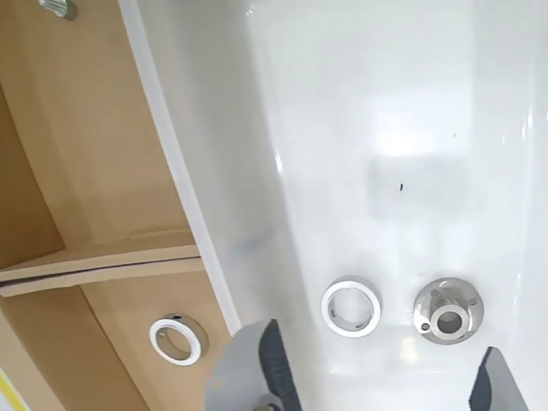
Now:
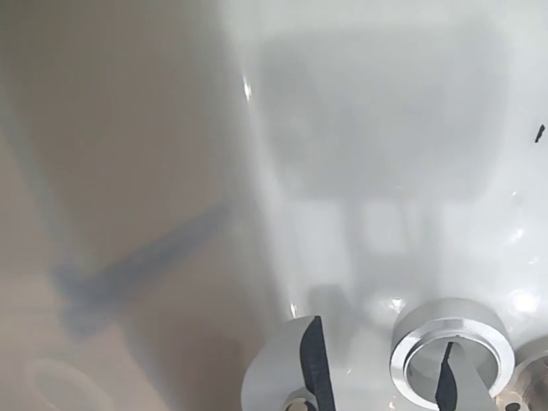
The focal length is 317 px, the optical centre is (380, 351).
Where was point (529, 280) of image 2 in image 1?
[413, 252]
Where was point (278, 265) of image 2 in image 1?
[294, 254]
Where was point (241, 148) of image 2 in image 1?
[278, 203]
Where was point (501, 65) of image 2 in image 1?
[378, 162]
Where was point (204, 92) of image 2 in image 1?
[265, 182]
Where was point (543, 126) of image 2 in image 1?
[402, 184]
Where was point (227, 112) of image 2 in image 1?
[273, 189]
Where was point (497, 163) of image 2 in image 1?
[385, 200]
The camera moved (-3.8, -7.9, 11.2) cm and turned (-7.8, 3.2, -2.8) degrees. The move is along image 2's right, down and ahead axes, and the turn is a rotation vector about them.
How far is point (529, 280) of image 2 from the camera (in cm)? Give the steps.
Same point in image 1: (413, 252)
Lens distortion: small
Without the rotation = (413, 252) rotated by (7.8, -3.2, 2.8) degrees = (403, 204)
Parallax in x = 403 - 529 = -126 px
Pixels from centre = 403 - 380 = 23 px
Depth = (focal length * move right - pixels from centre * move ahead) / parallax = (317 * (-3.8) - 23 * 11.2) / (-126) = (-1204.6 - 257.6) / (-126) = -1462.2 / (-126) = 11.6 cm
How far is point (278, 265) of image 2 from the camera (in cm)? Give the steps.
Same point in image 1: (294, 254)
Lens distortion: small
Without the rotation = (294, 254) rotated by (7.8, -3.2, 2.8) degrees = (276, 197)
Parallax in y = 197 - 265 = -68 px
Pixels from centre = 197 - 351 = -154 px
Depth = (focal length * move down - pixels from centre * move ahead) / parallax = (317 * (-7.9) - (-154) * 11.2) / (-68) = (-2504.3 - (-1724.8)) / (-68) = -779.5 / (-68) = 11.5 cm
